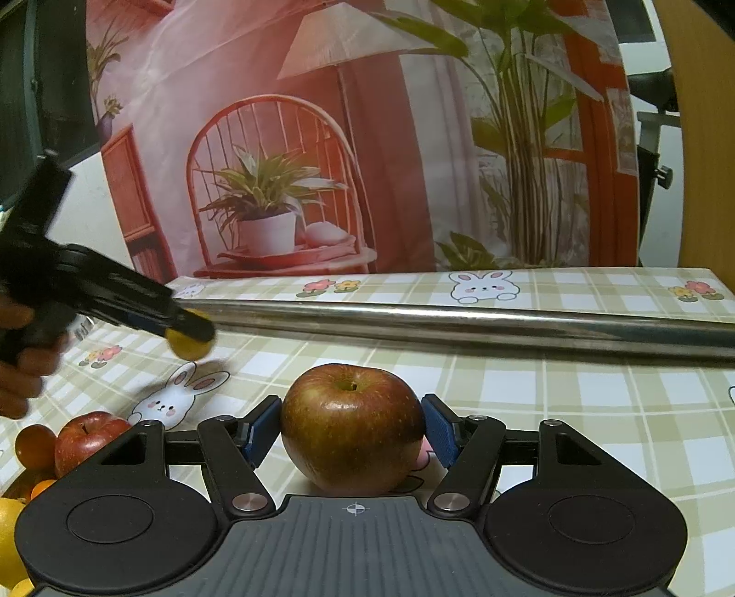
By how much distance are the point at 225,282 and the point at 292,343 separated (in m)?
0.297

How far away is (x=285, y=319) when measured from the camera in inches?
12.45

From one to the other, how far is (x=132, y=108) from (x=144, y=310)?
2.572ft

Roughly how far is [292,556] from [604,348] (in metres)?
0.232

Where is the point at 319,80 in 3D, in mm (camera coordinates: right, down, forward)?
(-57, -420, 487)

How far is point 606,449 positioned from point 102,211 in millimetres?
1574

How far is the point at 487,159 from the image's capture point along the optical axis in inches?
18.80

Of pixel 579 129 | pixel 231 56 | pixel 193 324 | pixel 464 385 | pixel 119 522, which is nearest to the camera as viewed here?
pixel 119 522

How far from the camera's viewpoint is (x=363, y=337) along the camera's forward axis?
28.8 cm

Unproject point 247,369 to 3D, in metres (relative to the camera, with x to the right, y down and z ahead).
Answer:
(-0.091, 0.041, 0.285)

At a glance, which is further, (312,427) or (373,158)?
(373,158)

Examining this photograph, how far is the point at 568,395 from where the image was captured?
0.584 feet

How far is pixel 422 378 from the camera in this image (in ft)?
0.755

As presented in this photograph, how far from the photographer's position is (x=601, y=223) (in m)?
0.444

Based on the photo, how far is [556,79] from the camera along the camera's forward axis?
1.185 feet

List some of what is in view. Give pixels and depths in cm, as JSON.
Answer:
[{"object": "brown-red apple", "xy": [350, 424], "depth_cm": 11.4}]

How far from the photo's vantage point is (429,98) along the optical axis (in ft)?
1.495

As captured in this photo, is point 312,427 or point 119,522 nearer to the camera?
point 119,522
